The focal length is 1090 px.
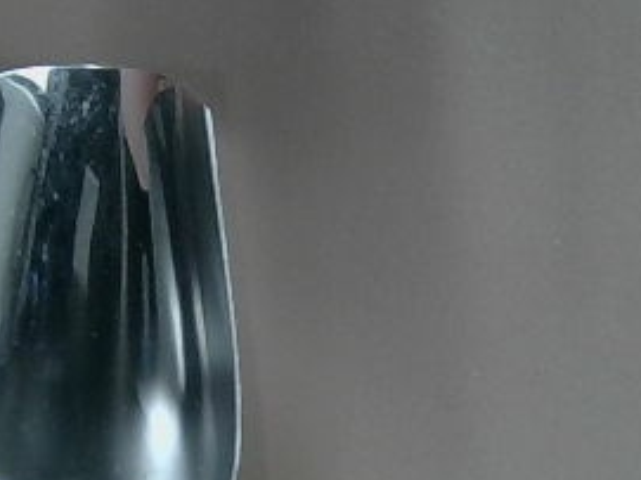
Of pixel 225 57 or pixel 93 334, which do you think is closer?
pixel 93 334

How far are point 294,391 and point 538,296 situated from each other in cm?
6.9

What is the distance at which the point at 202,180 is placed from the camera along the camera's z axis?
0.933ft

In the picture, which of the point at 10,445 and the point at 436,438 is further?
the point at 436,438

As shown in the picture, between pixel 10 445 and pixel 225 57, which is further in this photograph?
pixel 225 57

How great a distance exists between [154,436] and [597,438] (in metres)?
0.12

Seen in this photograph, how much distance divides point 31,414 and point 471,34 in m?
0.15

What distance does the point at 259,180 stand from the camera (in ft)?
0.96

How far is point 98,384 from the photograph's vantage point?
0.27 metres

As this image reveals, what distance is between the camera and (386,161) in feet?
0.95

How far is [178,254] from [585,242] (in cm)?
10.5

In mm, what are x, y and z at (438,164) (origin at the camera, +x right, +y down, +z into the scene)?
(31, -19, 289)

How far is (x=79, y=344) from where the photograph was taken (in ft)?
0.89

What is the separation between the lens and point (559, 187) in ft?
0.94

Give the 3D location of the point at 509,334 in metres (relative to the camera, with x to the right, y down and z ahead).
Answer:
(0.049, 0.025, 0.287)

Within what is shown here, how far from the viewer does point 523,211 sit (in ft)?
0.94

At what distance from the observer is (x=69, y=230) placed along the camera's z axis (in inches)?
10.91

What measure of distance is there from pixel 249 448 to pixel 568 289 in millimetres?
94

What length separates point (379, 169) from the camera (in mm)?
291

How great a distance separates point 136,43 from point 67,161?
0.04 metres

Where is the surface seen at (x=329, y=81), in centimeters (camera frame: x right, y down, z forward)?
(0.2, -4.1, 29.2)
